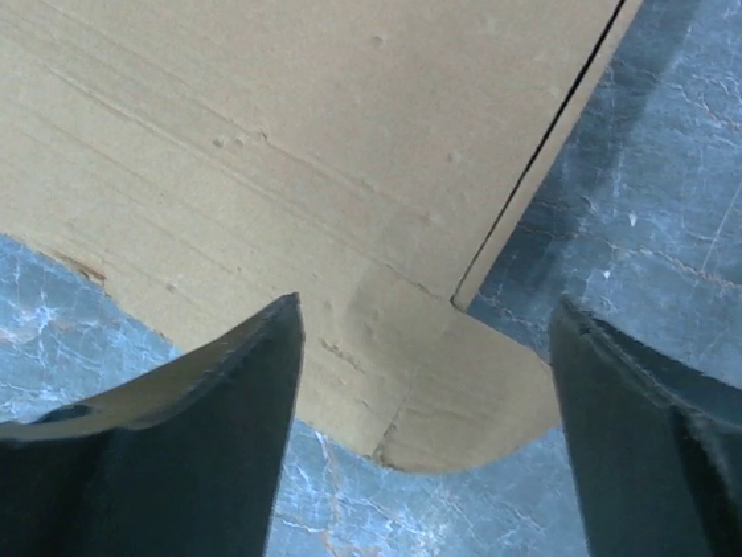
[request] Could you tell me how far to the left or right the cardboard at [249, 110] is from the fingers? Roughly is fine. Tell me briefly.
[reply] Approximately 0.06 metres to the left.
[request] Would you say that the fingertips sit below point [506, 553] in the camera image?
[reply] No.
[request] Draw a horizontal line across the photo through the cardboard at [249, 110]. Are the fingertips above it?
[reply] No.
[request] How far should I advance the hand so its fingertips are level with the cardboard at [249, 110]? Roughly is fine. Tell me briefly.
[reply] Looks like 0.07 metres.
